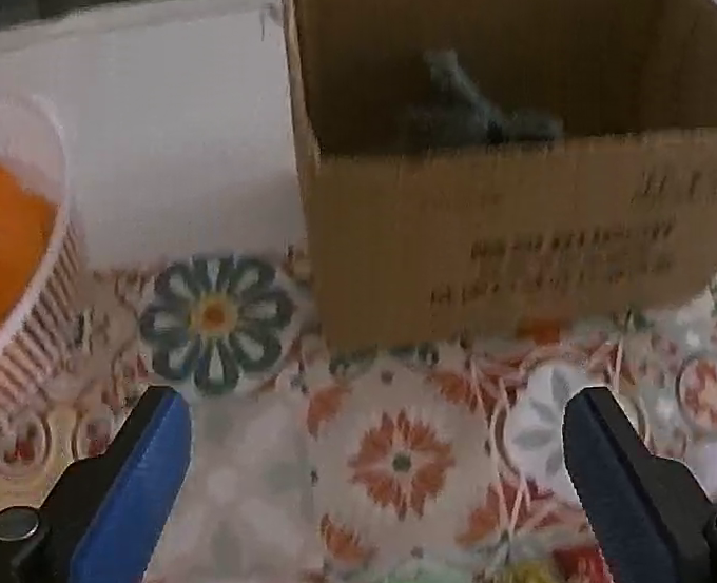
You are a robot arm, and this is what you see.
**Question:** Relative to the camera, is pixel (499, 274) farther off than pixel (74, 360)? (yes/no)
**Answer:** no

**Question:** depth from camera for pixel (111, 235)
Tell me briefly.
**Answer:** 40.0 centimeters.

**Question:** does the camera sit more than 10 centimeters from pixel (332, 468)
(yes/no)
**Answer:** yes

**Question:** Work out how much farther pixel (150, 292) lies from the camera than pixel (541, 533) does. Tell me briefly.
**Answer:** Something like 7.7 centimeters.

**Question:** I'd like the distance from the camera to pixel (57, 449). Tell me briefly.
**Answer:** Maybe 32.7 centimeters.

